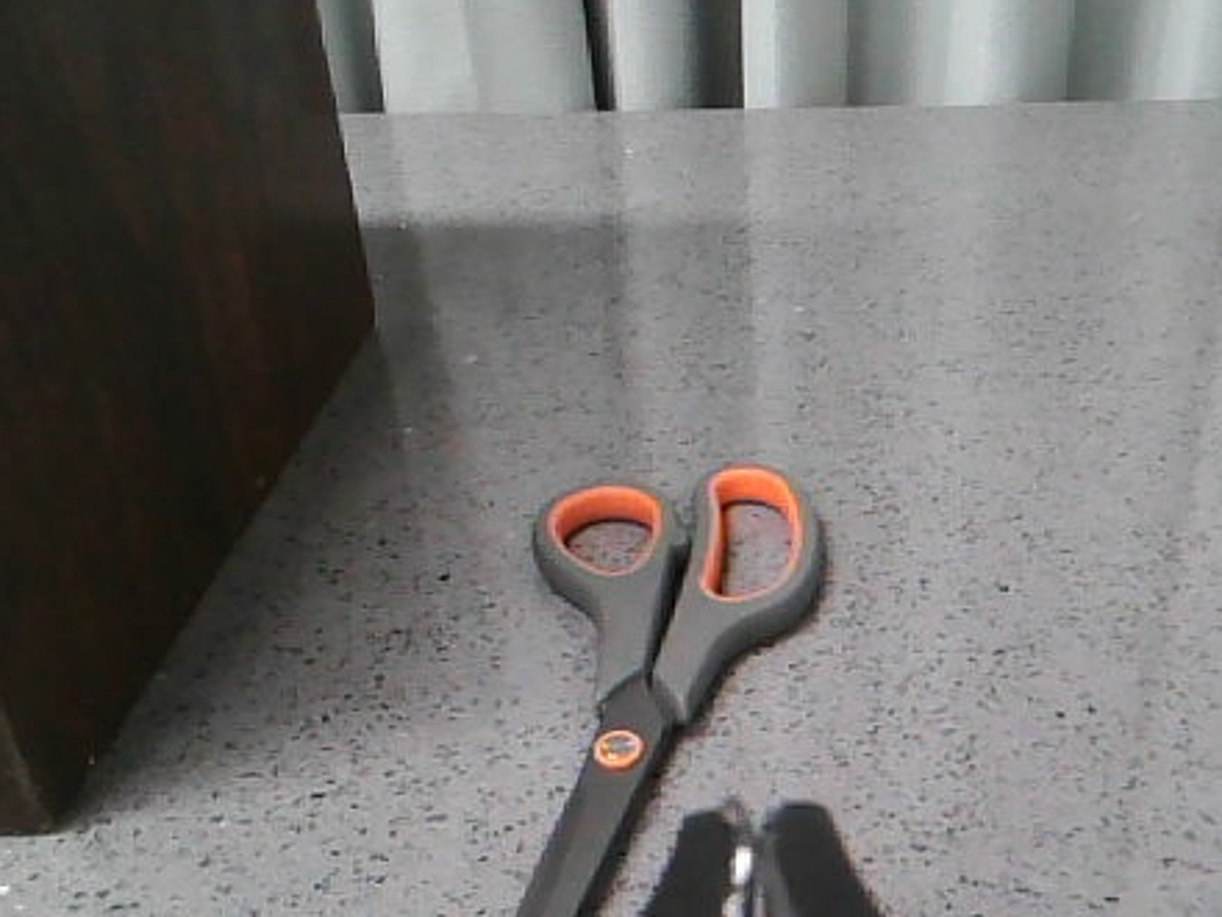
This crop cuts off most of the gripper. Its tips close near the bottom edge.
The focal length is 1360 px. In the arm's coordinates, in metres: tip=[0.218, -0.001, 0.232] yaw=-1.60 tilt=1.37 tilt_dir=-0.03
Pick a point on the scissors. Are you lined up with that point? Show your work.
Scissors: at (648, 704)
Spot straight below the gripper: below the image
Error right in the image ≈ -0.027 m
Error up in the image ≈ 0.160 m
Image right, in the arm's axes = (cos(yaw), sin(yaw)) = (cos(-1.60), sin(-1.60)) = (-0.029, -1.000)
Image up, in the arm's axes = (-sin(yaw), cos(yaw)) = (1.000, -0.029)
Move = error right · image right + error up · image up = -0.027 · (-0.029, -1.000) + 0.160 · (1.000, -0.029) = (0.161, 0.022) m
Goal = tip + move = (0.218, -0.001) + (0.161, 0.022) = (0.379, 0.021) m
Distance to move = √(0.161² + 0.022²) = 0.162 m
Lined up (within 0.02 m)? 0.162 ≥ 0.02, so no
